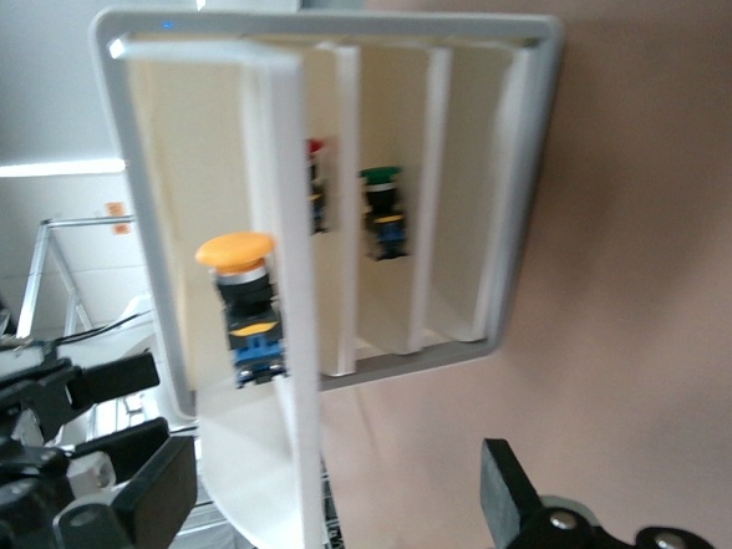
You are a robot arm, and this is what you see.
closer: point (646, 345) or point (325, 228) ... point (646, 345)
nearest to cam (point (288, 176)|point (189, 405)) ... point (288, 176)
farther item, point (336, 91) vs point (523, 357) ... point (523, 357)
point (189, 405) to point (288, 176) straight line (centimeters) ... 24.8
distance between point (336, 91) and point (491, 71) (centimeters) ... 13.9
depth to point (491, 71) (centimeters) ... 37.4
